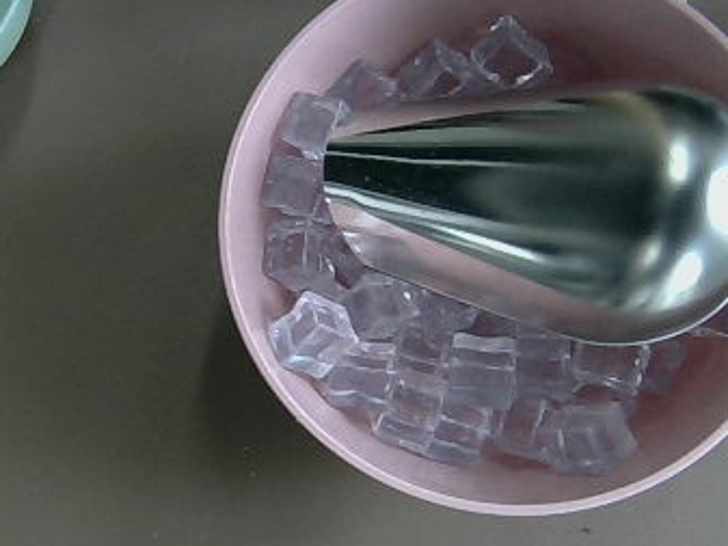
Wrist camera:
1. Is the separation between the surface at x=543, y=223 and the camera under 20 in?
yes
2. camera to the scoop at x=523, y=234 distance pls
13.6 in
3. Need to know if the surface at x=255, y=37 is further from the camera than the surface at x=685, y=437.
yes
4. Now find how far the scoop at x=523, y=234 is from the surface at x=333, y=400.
3.8 in
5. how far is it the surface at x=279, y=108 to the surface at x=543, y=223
4.2 in
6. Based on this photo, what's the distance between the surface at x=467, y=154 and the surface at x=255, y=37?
6.2 in
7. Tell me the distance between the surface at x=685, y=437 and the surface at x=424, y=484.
3.5 in
